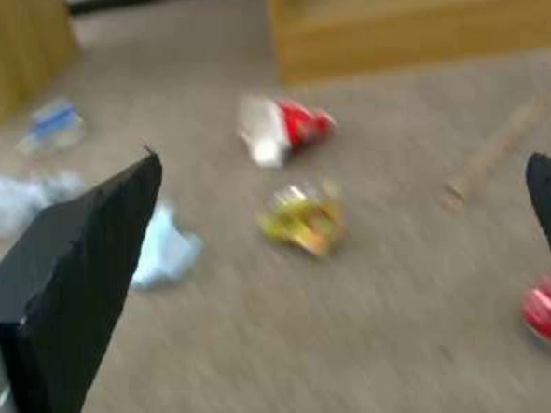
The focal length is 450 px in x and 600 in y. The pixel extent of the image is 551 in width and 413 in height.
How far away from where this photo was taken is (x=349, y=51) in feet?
2.664

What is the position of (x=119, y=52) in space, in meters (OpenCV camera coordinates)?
(-0.422, -0.315, 1.228)

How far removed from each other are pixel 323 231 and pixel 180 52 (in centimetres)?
73.2

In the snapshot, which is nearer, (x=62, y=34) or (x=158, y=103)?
(x=158, y=103)

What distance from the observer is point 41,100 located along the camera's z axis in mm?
1107

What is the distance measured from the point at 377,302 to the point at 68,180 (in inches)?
20.84

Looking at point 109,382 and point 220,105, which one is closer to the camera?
point 109,382

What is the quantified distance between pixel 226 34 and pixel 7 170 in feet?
1.769

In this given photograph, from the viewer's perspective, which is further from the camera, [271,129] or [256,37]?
[256,37]

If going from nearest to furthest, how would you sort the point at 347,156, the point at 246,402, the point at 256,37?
the point at 246,402 < the point at 347,156 < the point at 256,37

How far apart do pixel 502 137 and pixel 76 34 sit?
128.6 cm

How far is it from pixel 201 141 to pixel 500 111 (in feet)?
1.641

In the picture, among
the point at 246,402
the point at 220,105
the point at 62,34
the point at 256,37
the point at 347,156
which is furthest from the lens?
the point at 62,34

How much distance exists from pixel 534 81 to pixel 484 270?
0.358 metres

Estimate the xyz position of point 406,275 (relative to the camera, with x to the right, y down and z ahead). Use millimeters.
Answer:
(148, 58, 503)

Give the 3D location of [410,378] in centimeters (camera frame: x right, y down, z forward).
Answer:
(12.8, 12.2, 42.2)

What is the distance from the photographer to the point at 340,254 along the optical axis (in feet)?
1.797

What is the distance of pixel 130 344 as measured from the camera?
1.745ft

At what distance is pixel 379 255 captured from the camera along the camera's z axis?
20.89 inches

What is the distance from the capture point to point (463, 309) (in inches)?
17.96

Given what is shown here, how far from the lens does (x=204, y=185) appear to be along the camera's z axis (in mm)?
711

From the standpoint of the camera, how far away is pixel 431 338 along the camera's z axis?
0.444 m

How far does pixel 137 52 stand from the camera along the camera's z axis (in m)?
1.199
